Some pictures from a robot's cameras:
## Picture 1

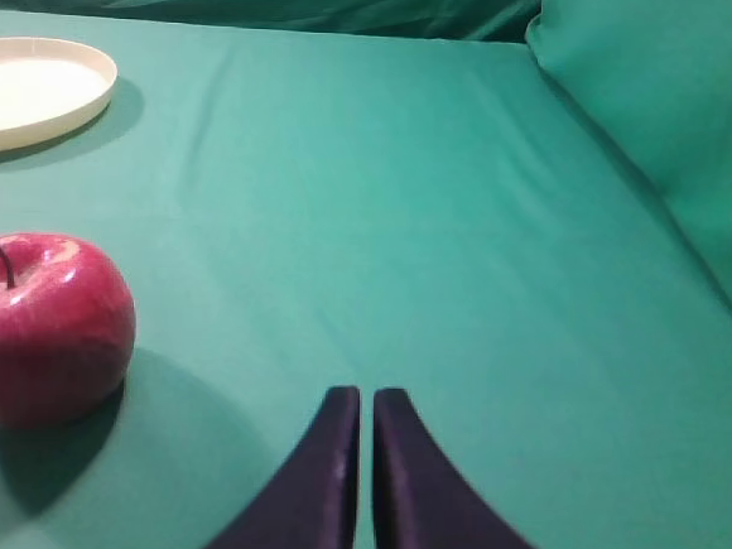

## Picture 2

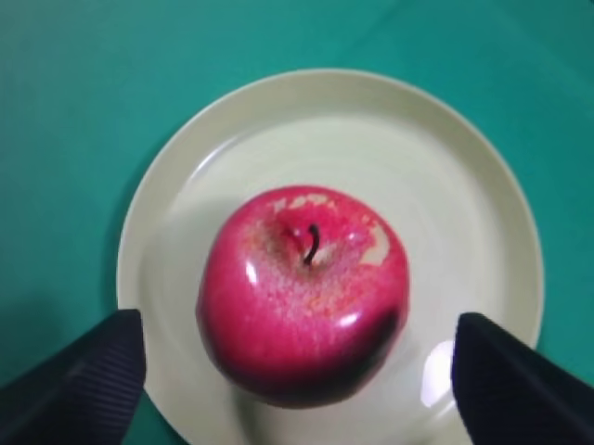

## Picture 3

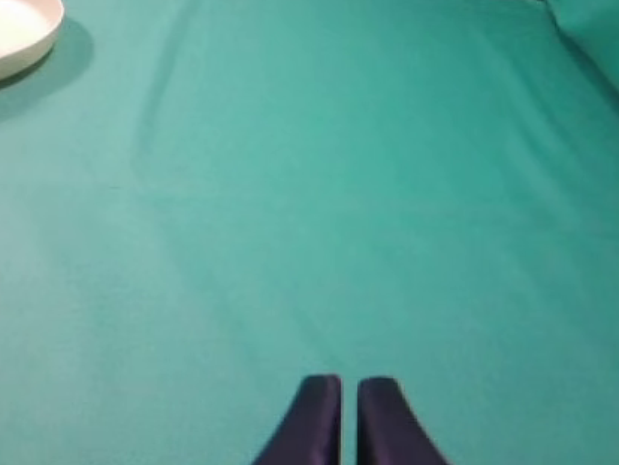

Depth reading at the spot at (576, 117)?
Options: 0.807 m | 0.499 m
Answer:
0.499 m
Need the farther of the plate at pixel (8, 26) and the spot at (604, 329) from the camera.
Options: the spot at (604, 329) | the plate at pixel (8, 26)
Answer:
the plate at pixel (8, 26)
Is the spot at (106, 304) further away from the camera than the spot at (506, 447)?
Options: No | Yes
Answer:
Yes
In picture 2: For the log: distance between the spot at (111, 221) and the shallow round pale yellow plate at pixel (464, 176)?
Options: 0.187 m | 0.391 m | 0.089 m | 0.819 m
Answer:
0.187 m
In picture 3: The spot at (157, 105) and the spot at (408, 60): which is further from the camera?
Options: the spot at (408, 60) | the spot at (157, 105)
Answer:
the spot at (408, 60)
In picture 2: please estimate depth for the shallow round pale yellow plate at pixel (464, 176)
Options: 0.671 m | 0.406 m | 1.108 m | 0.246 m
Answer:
0.246 m
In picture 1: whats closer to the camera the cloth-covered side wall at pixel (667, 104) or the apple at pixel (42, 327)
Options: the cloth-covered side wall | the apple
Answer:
the apple
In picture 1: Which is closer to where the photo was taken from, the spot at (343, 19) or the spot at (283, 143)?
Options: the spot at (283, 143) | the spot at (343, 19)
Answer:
the spot at (283, 143)
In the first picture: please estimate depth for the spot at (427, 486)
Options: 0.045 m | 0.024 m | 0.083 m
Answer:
0.083 m
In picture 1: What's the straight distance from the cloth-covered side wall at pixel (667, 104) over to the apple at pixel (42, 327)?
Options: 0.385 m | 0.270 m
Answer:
0.385 m
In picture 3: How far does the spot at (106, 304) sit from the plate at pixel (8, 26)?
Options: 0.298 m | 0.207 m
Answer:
0.298 m
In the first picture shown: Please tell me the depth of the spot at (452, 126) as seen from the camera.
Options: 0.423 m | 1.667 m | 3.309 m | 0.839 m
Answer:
0.423 m
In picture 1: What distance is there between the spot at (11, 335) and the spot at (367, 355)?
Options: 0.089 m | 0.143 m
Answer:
0.143 m
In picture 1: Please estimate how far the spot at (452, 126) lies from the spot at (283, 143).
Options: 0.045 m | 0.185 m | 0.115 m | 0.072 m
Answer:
0.115 m
